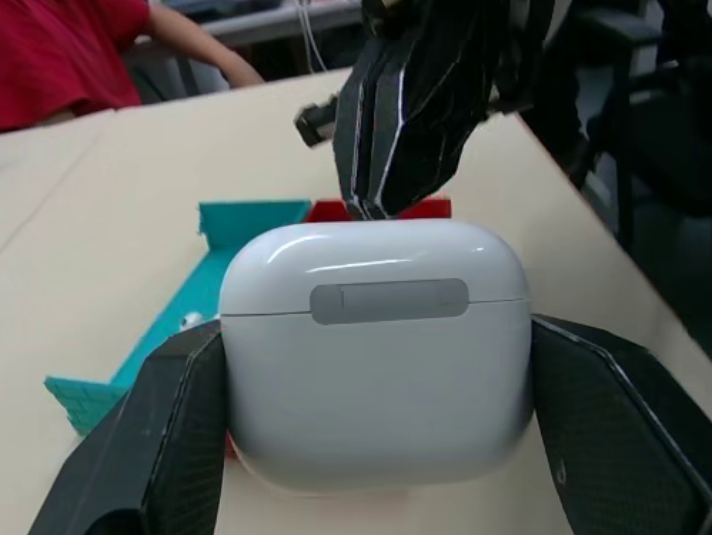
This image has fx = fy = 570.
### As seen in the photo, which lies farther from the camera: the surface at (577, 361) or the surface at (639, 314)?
The surface at (639, 314)

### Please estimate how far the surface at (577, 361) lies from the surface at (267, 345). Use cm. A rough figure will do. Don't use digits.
Five centimetres

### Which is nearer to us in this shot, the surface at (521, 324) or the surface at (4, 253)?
The surface at (521, 324)

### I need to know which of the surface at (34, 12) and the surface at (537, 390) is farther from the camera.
The surface at (34, 12)

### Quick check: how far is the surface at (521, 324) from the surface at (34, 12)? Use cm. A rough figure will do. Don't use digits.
One hundred six centimetres

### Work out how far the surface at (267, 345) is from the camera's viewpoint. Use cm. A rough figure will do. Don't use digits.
Nine centimetres

